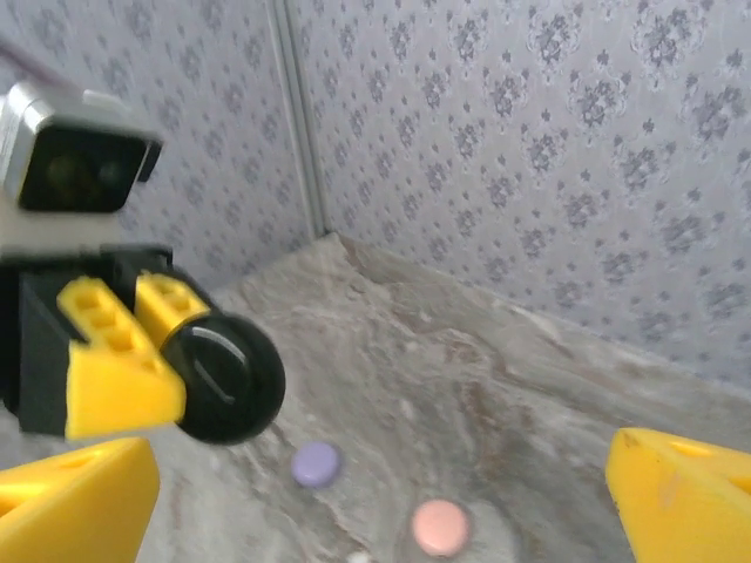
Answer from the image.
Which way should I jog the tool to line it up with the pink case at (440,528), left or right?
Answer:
Right.
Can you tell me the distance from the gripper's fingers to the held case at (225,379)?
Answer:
3.2 inches.
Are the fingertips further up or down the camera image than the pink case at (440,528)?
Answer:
Up.
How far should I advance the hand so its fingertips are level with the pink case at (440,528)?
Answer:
8.0 inches.
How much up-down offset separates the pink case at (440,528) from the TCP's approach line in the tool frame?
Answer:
11.8 inches down.
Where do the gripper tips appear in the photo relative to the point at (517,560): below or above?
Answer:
Above.
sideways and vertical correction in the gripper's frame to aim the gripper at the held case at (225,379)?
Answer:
2.1 inches left; 1.0 inches down.
